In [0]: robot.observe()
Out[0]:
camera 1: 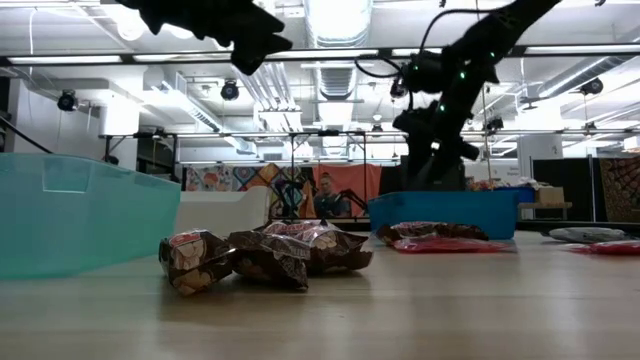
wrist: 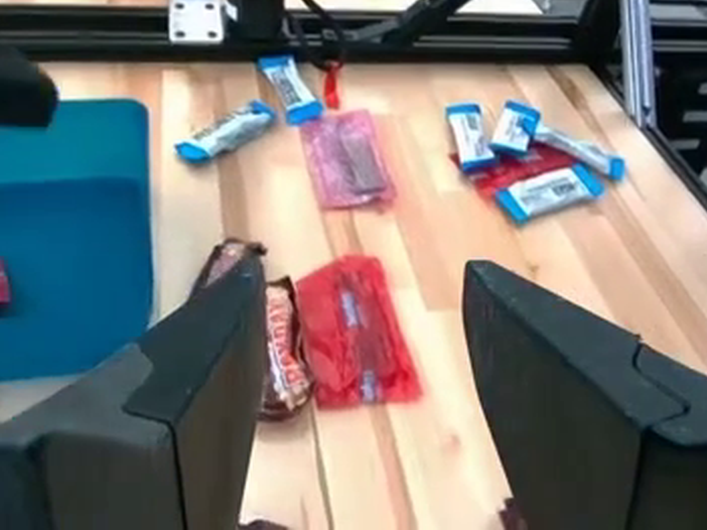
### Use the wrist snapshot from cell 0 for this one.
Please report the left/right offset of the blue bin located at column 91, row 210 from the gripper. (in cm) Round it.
Left: 17cm.

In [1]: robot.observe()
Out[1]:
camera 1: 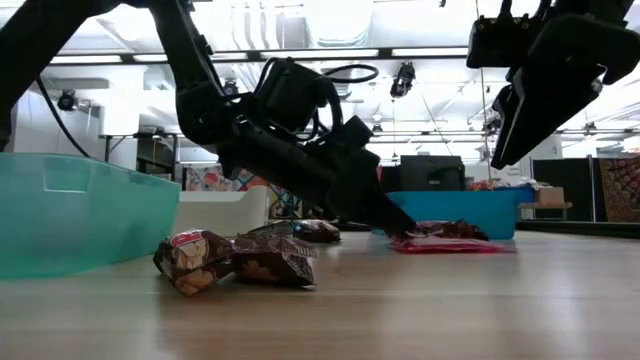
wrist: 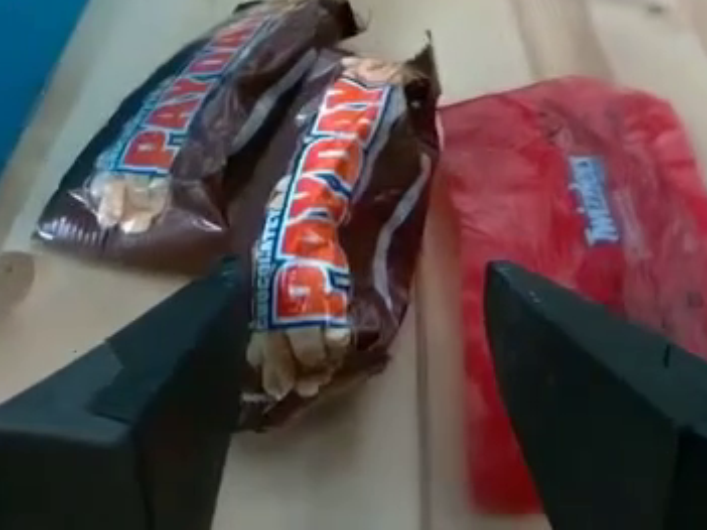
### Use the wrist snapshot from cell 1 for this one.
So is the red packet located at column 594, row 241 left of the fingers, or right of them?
Right.

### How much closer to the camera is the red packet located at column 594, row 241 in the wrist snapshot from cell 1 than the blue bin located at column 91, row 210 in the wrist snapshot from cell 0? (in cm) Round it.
34cm.

